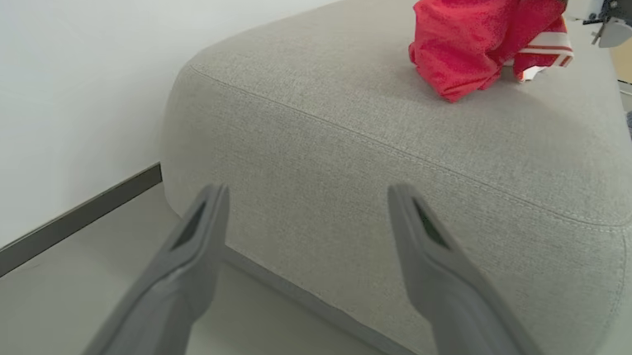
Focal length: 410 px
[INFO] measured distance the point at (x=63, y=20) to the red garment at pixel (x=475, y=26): 0.529 meters
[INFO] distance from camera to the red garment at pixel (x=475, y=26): 0.394 meters
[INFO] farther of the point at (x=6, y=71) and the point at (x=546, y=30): the point at (x=6, y=71)
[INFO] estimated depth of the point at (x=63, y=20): 0.534 meters
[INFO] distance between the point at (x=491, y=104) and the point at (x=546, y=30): 0.095 meters
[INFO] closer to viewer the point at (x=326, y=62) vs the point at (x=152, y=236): the point at (x=326, y=62)
